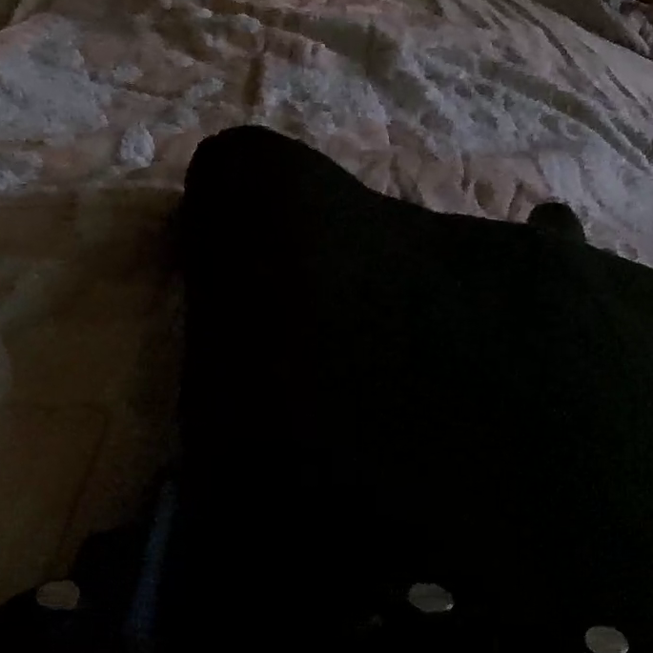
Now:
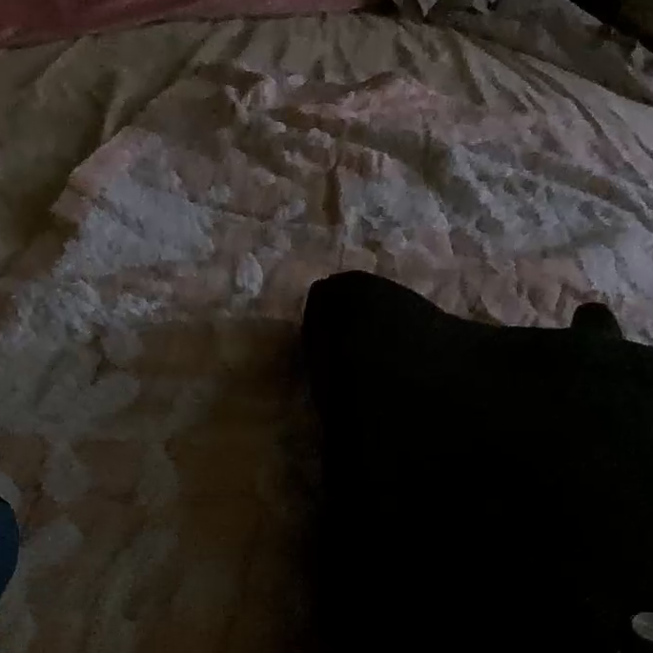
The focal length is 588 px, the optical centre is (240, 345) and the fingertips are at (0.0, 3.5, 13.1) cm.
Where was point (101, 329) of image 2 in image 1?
out of view
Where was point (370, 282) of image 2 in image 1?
[274, 139]
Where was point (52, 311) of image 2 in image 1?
out of view
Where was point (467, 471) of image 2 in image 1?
[383, 366]
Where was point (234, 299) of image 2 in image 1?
[112, 170]
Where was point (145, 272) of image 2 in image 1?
[16, 143]
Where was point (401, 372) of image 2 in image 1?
[302, 240]
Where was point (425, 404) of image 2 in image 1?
[331, 281]
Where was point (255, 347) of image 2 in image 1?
[121, 218]
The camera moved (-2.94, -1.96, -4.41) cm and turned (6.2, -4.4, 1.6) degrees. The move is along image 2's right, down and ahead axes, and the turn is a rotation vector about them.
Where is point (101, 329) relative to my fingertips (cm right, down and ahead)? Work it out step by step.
Same point in image 1: out of view, so can't triangulate
Depth by eye: about 24.2 cm
Right of the camera = (x - centre x) * depth / focal length = (101 - 240) * 24.2 / 588 = -5.7 cm
Down from the camera = (y - centre y) * depth / focal length = (329 - 345) * 24.2 / 588 = -0.7 cm
Offset = (right, down, depth) - fingertips = (-5.7, -0.7, 24.2) - (0.0, 3.5, 13.1) = (-5.7, -4.2, 11.1) cm
Between the fingers? no
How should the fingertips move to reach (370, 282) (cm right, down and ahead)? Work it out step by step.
Same point in image 1: (274, 139)
Lens distortion: small
With the camera's turn undone = (274, 139) rotated by (-6.2, 4.4, -1.6) degrees = (313, 205)
Shift in y = 205 - 282 = -77 px
Pixels from centre = 205 - 345 = -140 px
Depth = (focal length * move down - pixels from centre * move ahead) / shift = (588 * (-1.96) - (-140) * (-4.41)) / (-77) = (-1152.48 - 617.4) / (-77) = -1769.88 / (-77) = 23.0 cm
Right of the camera = (x - centre x) * depth / focal length = (370 - 240) * 23.0 / 588 = 5.1 cm
Down from the camera = (y - centre y) * depth / focal length = (282 - 345) * 23.0 / 588 = -2.5 cm
Offset = (right, down, depth) - fingertips = (5.1, -2.5, 23.0) - (0.0, 3.5, 13.1) = (5.1, -6.0, 9.9) cm
Between the fingers? no
